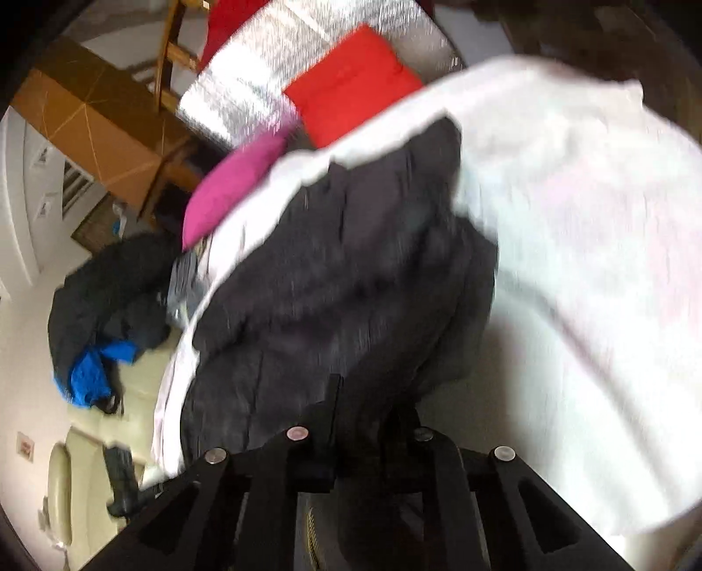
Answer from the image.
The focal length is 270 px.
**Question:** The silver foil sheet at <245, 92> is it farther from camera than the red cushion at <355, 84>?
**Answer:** yes

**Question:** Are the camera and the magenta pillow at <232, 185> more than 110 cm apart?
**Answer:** no

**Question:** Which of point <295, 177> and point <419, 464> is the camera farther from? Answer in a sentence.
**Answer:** The more distant is point <295, 177>.

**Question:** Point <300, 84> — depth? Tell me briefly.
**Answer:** 67.4 cm, roughly.

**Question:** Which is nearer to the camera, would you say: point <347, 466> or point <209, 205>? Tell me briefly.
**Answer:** Point <347, 466>, by the look of it.

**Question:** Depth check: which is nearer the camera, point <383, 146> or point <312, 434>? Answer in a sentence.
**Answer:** Point <312, 434> is closest.

